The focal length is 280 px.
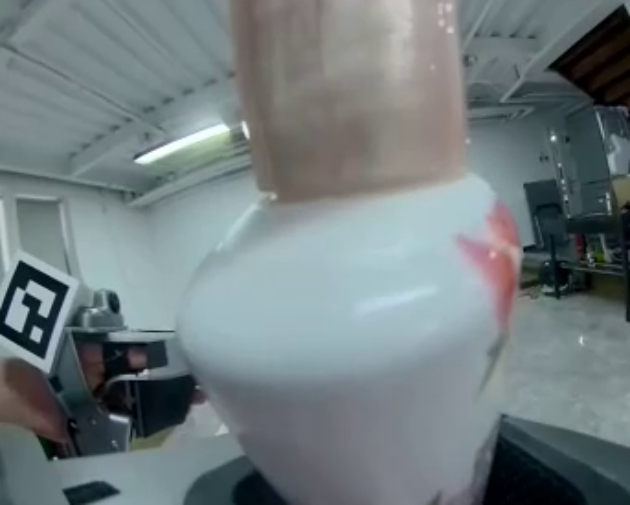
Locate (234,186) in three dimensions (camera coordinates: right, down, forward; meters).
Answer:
(-1.192, -0.948, 4.189)

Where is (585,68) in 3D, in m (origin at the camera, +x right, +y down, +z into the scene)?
(2.849, -2.299, 1.861)

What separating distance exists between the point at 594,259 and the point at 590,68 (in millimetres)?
2333

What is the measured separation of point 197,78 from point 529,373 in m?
3.64

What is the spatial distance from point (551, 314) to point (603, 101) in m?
3.07

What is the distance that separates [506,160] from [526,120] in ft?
2.97

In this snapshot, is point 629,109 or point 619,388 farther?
point 629,109

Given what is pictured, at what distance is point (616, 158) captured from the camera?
5.340 feet

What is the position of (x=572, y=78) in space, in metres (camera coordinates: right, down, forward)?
(2.906, -2.318, 2.117)

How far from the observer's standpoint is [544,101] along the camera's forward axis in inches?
114.59

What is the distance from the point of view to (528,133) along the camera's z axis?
11.457ft

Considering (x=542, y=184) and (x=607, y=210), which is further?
(x=542, y=184)

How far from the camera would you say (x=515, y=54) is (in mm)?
2084

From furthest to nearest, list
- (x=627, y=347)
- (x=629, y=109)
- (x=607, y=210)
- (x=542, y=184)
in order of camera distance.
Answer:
(x=542, y=184) > (x=629, y=109) > (x=607, y=210) > (x=627, y=347)

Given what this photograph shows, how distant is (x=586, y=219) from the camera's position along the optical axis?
1506 mm

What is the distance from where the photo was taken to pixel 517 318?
205.2 centimetres

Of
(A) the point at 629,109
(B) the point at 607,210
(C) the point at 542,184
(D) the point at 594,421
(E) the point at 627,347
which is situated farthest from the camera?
(C) the point at 542,184

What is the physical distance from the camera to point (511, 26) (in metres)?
1.89

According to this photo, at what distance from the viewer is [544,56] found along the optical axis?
1.95 metres

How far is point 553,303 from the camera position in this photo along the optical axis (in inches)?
78.40

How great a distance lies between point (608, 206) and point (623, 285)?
84.3 cm

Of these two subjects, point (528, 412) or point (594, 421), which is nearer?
point (594, 421)

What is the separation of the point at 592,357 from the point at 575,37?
9.964 feet
